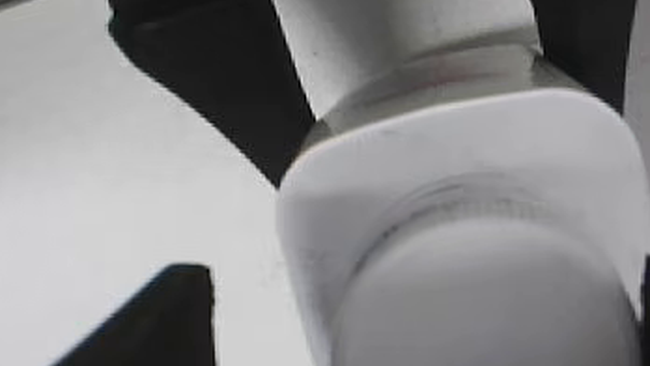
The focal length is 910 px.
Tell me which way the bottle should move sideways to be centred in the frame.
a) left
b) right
a
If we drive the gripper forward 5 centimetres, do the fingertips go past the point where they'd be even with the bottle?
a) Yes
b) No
a
